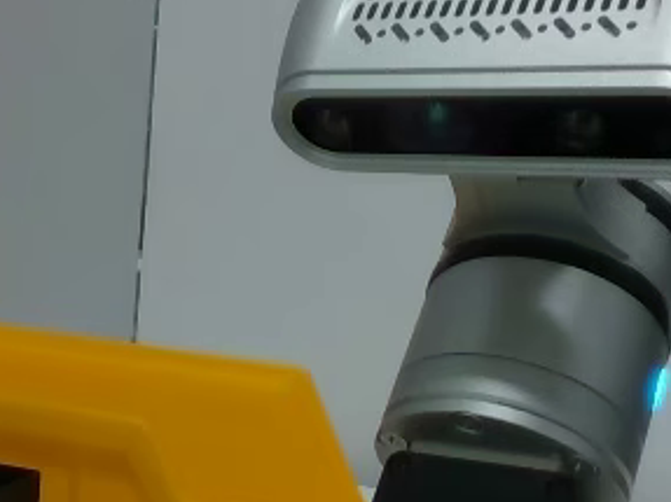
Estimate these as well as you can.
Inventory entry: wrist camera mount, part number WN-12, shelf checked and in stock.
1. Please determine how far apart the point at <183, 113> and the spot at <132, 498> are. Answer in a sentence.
The 3D distance between the point at <183, 113> and the spot at <132, 498> comes to 20.0 inches.
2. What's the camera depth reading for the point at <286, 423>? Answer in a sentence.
From the viewpoint of this photo, the point at <286, 423> is 21.6 inches away.
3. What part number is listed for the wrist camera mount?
WN-12
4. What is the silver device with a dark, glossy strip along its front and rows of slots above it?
It looks like a depth camera.
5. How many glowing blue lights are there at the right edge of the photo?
There is one glowing blue light.
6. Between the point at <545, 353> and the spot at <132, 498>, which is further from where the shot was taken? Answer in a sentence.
Checking the spot at <132, 498> against the point at <545, 353>, the farther from the camera turns out to be the spot at <132, 498>.
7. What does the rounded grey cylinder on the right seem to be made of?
Smooth silver-grey metal
